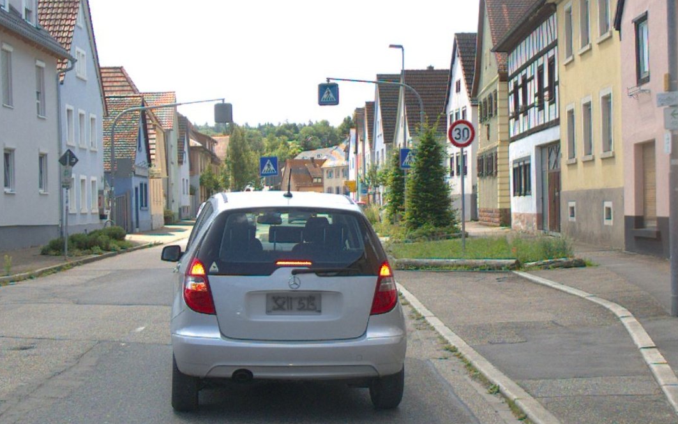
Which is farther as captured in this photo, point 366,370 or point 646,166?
point 646,166

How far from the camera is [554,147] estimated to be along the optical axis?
113 ft

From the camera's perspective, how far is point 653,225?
22682mm

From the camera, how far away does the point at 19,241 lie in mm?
32645

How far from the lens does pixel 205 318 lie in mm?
7243

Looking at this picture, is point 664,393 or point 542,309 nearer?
point 664,393

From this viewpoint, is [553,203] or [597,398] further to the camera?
[553,203]

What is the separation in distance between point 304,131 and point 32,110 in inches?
447

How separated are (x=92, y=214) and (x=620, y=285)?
30832mm

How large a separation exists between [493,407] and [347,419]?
1.30 metres

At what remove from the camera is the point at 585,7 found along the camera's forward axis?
95.9 ft

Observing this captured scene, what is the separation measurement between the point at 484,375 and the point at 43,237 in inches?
1113

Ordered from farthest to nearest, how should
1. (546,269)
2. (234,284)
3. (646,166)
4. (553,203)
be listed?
(553,203) → (646,166) → (546,269) → (234,284)

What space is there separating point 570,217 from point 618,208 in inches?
212

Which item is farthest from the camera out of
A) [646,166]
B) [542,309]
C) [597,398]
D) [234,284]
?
[646,166]

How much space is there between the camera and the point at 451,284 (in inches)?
724

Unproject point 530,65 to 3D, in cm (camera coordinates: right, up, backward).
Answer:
(682, 498, -3707)

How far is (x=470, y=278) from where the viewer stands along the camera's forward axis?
767 inches

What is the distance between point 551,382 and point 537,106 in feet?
93.1

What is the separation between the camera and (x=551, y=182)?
115 ft

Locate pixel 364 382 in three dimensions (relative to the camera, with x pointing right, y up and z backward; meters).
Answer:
(0.19, -1.22, -7.74)

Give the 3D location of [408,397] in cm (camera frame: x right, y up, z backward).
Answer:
(52, -131, -767)

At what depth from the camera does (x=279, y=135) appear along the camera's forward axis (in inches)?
1619
